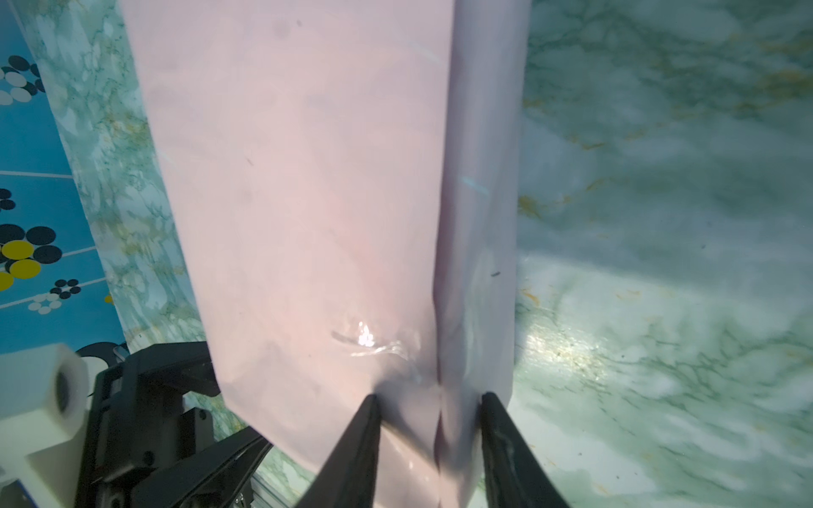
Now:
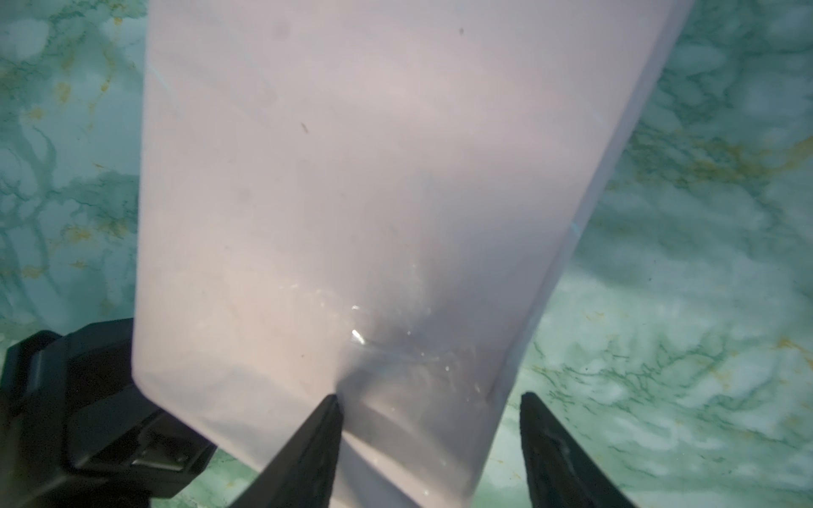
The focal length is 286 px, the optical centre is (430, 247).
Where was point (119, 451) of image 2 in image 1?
moved
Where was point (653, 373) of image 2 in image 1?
[716, 365]
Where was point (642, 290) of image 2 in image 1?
[693, 261]
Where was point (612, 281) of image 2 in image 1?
[648, 252]
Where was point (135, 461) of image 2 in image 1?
moved
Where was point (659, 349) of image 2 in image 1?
[724, 336]
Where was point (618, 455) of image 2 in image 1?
[673, 457]
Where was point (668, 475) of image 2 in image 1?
[748, 491]
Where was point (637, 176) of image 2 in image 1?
[674, 113]
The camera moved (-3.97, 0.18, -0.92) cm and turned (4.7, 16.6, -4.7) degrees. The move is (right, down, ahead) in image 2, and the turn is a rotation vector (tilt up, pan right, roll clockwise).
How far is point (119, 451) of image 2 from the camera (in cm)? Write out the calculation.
Match in image 1: it moved, so can't triangulate
Depth ≈ 11.7 cm
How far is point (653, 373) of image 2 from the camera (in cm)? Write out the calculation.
Match in image 1: (716, 365)
Lens distortion: small
With the camera's turn undone = (716, 365) rotated by (-4.7, -16.6, 4.7) degrees = (582, 383)
Parallax in x = 582 − 653 = -71 px
Pixels from centre = 582 − 430 = 152 px
Depth = (focal length × move right − pixels from centre × move ahead) ÷ parallax = (286 × (-3.97) − 152 × (-0.92)) ÷ (-71) = (-1135.42 − (-139.84)) ÷ (-71) = -995.58 ÷ (-71) = 14.0 cm
